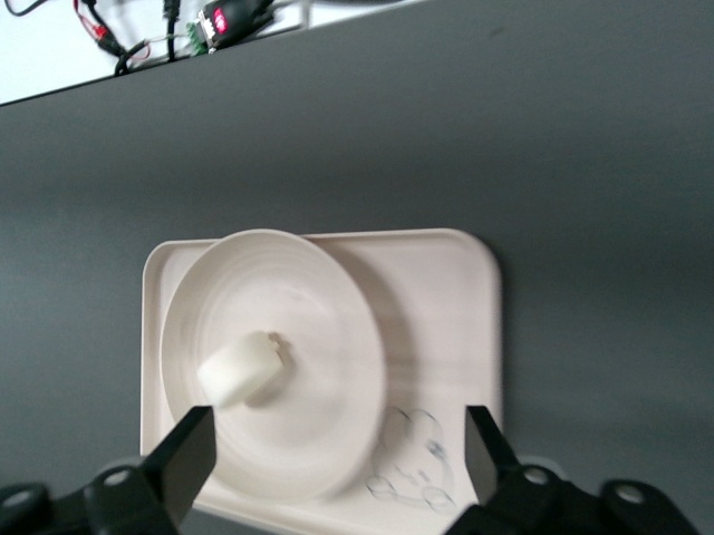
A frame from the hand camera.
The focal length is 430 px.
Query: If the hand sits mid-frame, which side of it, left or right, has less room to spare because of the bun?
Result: Left
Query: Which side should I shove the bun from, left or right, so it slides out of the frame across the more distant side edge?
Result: Left
